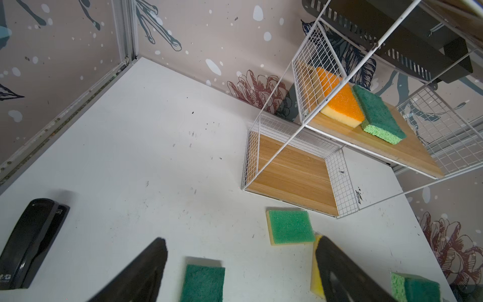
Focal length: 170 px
(1) In which direction, rightward or leftward from the camera, would a sideways sweep of the hidden dark green sponge seen at (203, 278) bring it into contact with the lighter green sponge seen at (413, 288)?
Solution: rightward
(2) Would denying that the hidden dark green sponge seen at (203, 278) is to the right of the lighter green sponge seen at (413, 288) be a mistake?
Solution: no
